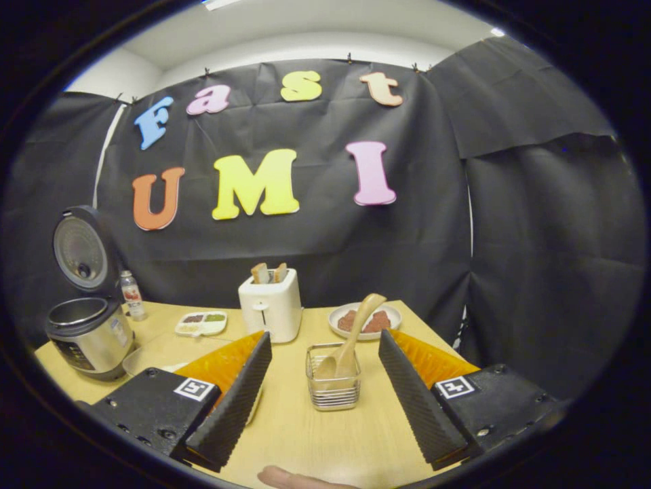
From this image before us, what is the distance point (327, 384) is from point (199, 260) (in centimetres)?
76.5

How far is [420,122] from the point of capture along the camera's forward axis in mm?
810

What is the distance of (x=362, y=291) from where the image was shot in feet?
2.729

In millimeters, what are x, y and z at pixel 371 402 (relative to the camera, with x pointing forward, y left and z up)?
(254, -77, -284)

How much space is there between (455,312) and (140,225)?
1.542 m

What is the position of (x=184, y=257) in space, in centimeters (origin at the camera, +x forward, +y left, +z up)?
(77.1, 58.7, -6.0)

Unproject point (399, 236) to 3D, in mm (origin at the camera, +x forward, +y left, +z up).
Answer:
(826, -291, 36)

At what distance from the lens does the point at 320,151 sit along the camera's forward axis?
82.2cm

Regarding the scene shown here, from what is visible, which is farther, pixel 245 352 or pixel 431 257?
pixel 431 257

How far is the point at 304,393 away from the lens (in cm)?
28.8

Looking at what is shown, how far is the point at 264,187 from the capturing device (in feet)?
2.683

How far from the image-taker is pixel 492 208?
2.255ft

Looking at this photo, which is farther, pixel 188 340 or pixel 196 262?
pixel 196 262

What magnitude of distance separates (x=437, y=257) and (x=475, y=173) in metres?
0.465

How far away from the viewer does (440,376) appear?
75 mm

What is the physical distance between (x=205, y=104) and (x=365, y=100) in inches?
31.21

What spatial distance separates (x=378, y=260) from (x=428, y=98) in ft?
3.300

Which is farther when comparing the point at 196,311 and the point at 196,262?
the point at 196,262

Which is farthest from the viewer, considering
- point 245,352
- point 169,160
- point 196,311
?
point 169,160

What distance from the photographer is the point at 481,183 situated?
28.57 inches

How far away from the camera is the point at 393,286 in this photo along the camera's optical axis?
2.740 ft

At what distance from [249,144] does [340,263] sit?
0.690m

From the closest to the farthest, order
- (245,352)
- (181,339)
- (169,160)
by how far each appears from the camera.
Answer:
(245,352) < (181,339) < (169,160)
